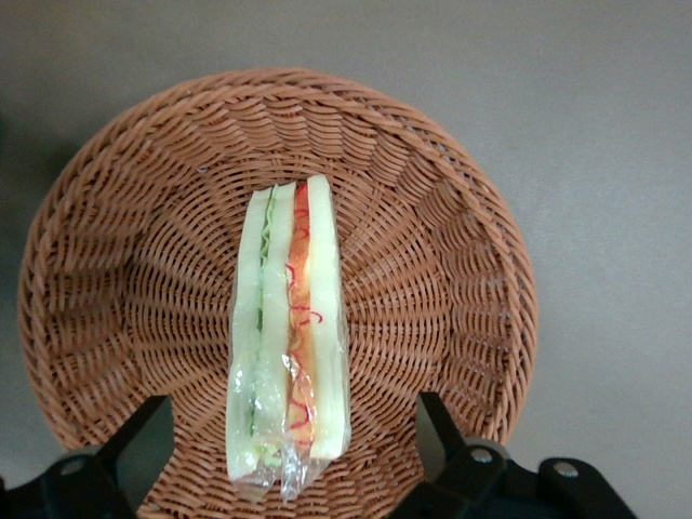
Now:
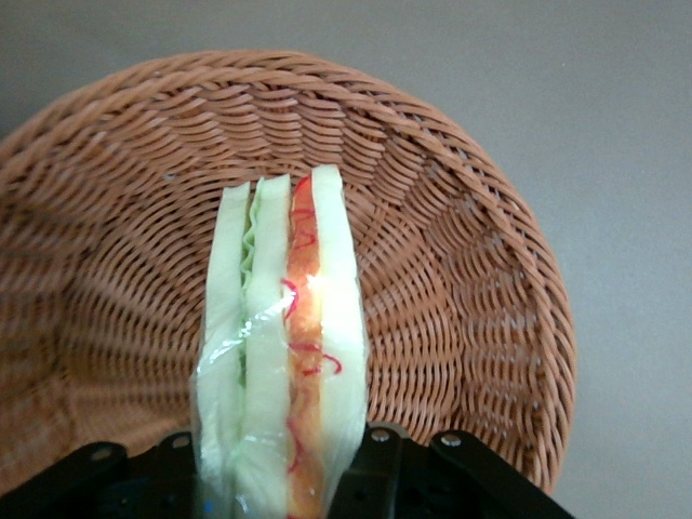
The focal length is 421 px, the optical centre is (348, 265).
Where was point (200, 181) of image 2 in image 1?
[227, 173]
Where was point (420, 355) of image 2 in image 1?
[413, 311]
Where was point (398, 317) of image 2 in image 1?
[394, 280]
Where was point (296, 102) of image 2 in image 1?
[302, 108]
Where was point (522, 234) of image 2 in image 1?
[492, 211]
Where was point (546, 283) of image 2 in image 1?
[511, 251]
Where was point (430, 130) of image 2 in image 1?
[414, 128]
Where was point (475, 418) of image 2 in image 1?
[460, 362]
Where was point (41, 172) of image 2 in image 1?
[105, 175]
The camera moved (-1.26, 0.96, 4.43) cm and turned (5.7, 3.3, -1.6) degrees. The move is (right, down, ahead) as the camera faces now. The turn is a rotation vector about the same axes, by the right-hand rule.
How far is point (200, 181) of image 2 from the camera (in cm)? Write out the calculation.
Match in image 1: (227, 173)
Lens distortion: small
With the camera's turn undone = (227, 173) rotated by (-5.7, -3.3, 1.6) degrees = (205, 211)
Parallax in y = 211 − 181 = 30 px
Pixels from centre = 211 − 265 = -54 px
Depth = (focal length × move down − pixels from centre × move ahead) ÷ parallax = (421 × 0.96 − (-54) × 4.43) ÷ 30 = (404.16 − (-239.22)) ÷ 30 = 643.38 ÷ 30 = 21.4 cm
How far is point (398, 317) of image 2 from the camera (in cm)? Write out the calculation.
Match in image 1: (394, 280)
Lens distortion: small
With the camera's turn undone = (394, 280) rotated by (-5.7, -3.3, 1.6) degrees = (369, 323)
Parallax in x = 369 − 398 = -29 px
Pixels from centre = 369 − 348 = 21 px
Depth = (focal length × move right − pixels from centre × move ahead) ÷ parallax = (421 × (-1.26) − 21 × 4.43) ÷ (-29) = (-530.46 − 93.03) ÷ (-29) = -623.49 ÷ (-29) = 21.5 cm
